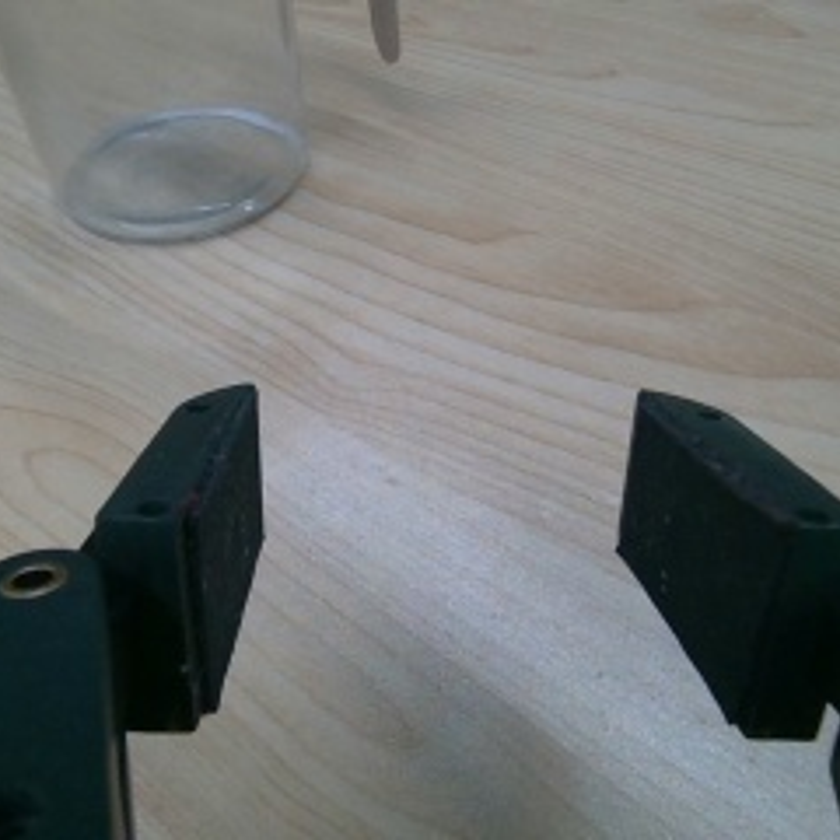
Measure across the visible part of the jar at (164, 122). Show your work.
Physical size ~ 7.0 cm
Edges: (26, 122), (302, 122)
Size in pixels = 302 - 26 = 276 px
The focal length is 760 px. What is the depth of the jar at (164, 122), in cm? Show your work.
Distance from the camera = focal length * physical size / size in pixels = 760 * 7.0 / 276 = 19.3 cm
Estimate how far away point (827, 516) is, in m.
0.071
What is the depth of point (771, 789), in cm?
12.0
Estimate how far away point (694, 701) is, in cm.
12.9
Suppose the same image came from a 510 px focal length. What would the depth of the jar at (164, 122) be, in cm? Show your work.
Distance from the camera = focal length * physical size / size in pixels = 510 * 7.0 / 276 = 12.9 cm
